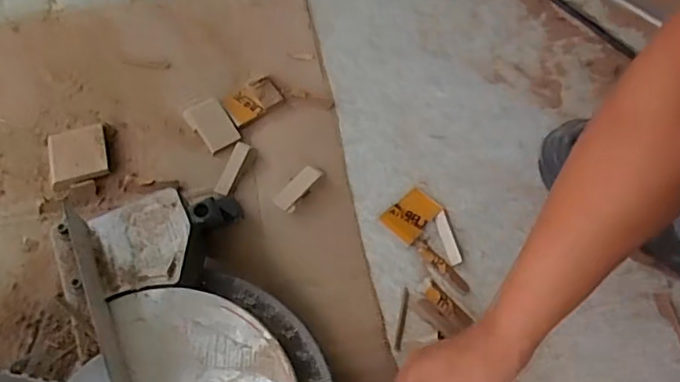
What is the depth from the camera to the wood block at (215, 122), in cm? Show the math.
Edge pixels: (197, 103), (226, 147)
Actual size across the view ≈ 6.5 cm
Apparent size = sqrt((226 - 197)^2 + (147 - 103)^2) = 53 px
Focal length ≈ 570 px
Distance = focal length * actual size / apparent size = 570 * 6.5 / 53 = 69.9 cm
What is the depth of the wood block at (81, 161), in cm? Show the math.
Edge pixels: (49, 164), (107, 150)
Actual size across the view ≈ 7.2 cm
Apparent size = sqrt((107 - 49)^2 + (164 - 150)^2) = 60 px
Distance = focal length * actual size / apparent size = 570 * 7.2 / 60 = 68.4 cm
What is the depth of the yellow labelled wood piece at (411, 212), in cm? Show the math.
Edge pixels: (427, 194), (393, 233)
Actual size across the view ≈ 5.9 cm
Apparent size = sqrt((427 - 393)^2 + (233 - 194)^2) = 52 px
Distance = focal length * actual size / apparent size = 570 * 5.9 / 52 = 64.7 cm
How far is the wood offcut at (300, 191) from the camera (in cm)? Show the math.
Edge pixels: (313, 166), (279, 208)
Actual size across the view ≈ 6.2 cm
Apparent size = sqrt((313 - 279)^2 + (208 - 166)^2) = 54 px
Distance = focal length * actual size / apparent size = 570 * 6.2 / 54 = 65.4 cm
